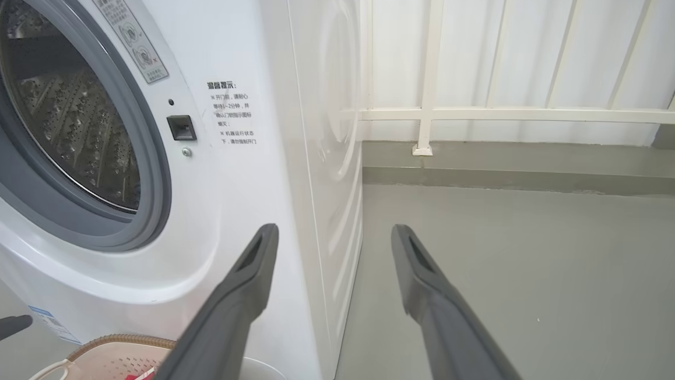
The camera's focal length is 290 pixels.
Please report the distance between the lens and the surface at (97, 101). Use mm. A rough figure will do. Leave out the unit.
566
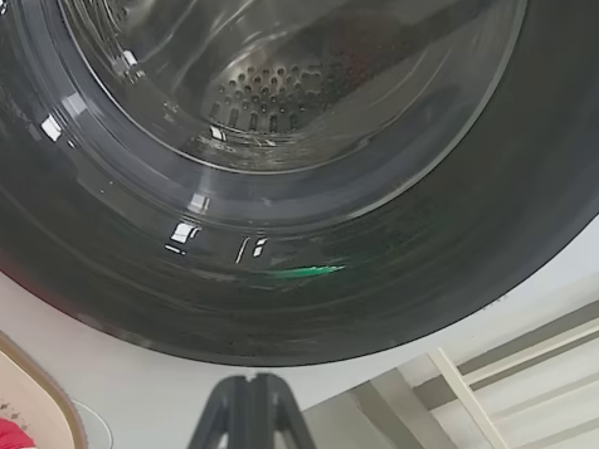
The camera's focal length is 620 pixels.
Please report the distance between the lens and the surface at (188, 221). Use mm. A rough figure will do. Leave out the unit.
439
